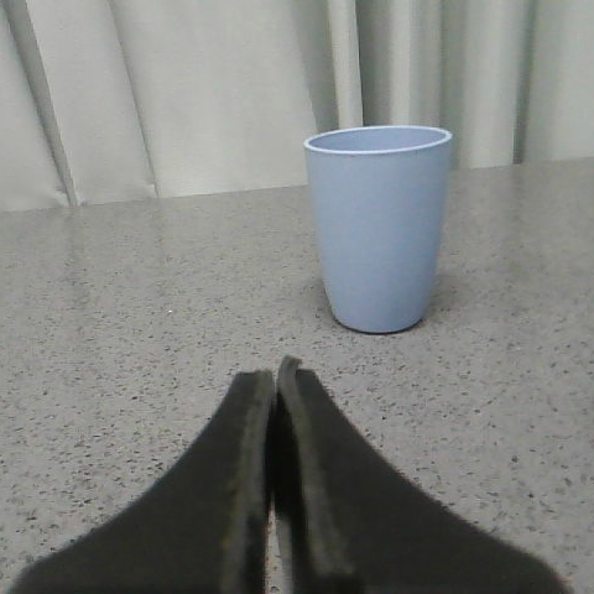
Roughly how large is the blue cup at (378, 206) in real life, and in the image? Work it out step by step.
Real size ≈ 12.3 cm
Edge pixels: (378, 126), (378, 332)
Size in pixels = 332 − 126 = 206 px
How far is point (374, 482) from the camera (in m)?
0.077
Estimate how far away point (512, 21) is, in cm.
64.2
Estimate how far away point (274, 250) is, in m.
0.489
